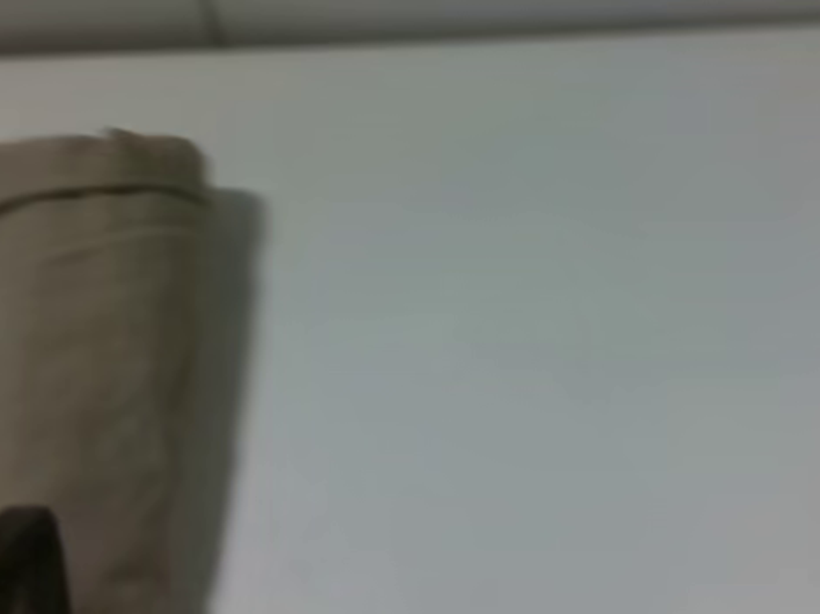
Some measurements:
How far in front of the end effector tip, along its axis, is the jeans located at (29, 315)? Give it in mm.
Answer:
Around 287 mm forward.
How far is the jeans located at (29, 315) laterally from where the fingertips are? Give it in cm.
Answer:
16.4 cm left.
